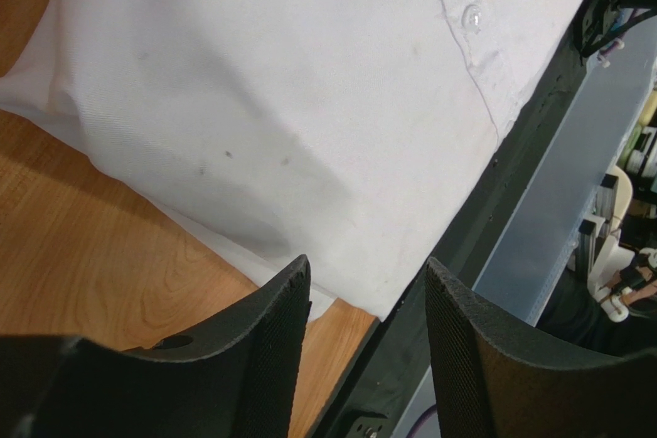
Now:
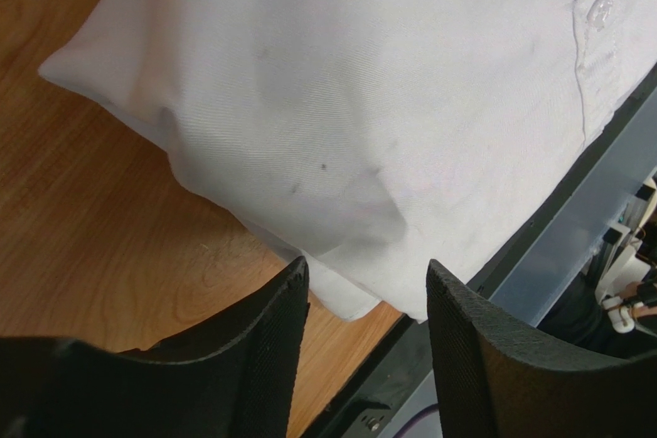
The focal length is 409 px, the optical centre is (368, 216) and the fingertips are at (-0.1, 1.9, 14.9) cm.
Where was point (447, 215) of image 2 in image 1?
[374, 204]
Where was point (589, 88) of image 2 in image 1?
[485, 83]
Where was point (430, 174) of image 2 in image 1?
[342, 164]
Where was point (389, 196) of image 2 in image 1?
[306, 185]
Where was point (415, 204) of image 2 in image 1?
[336, 194]
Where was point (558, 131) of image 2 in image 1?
[467, 123]
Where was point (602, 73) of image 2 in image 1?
[493, 70]
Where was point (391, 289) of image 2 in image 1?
[340, 283]
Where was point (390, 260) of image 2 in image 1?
[329, 251]
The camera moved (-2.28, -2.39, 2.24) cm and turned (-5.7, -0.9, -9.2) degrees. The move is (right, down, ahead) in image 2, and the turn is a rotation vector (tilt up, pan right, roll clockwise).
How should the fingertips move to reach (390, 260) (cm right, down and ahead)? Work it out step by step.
In image 1: (329, 251)
Lens distortion: small
Without the rotation = (329, 251) rotated by (5.7, 0.9, 9.2) degrees = (334, 204)
Parallax in x = 334 − 390 = -56 px
Pixels from centre = 334 − 368 = -34 px
Depth = (focal length × move right − pixels from centre × move ahead) ÷ parallax = (409 × (-2.28) − (-34) × 2.24) ÷ (-56) = (-932.52 − (-76.16)) ÷ (-56) = -856.36 ÷ (-56) = 15.3 cm
Right of the camera = (x − centre x) × depth ÷ focal length = (390 − 368) × 15.3 ÷ 409 = 0.8 cm
Down from the camera = (y − centre y) × depth ÷ focal length = (260 − 216) × 15.3 ÷ 409 = 1.6 cm
Offset = (right, down, depth) − fingertips = (0.8, 1.6, 15.3) − (-0.1, 1.9, 14.9) = (0.9, -0.3, 0.4) cm
Between the fingers? yes
